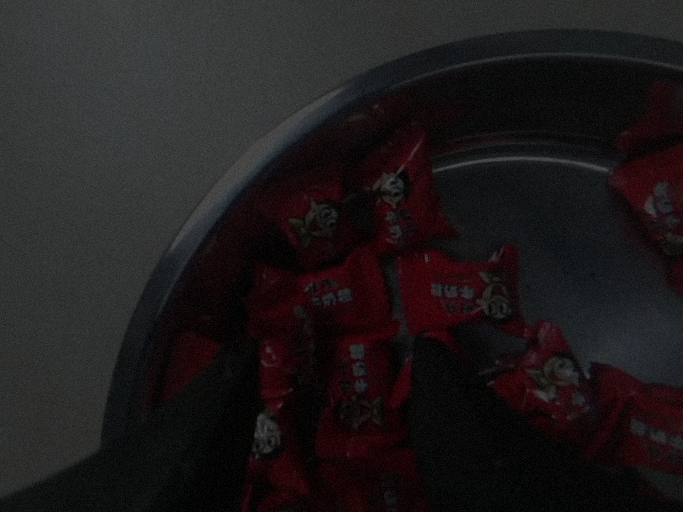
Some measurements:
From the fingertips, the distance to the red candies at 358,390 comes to 3.7 cm.
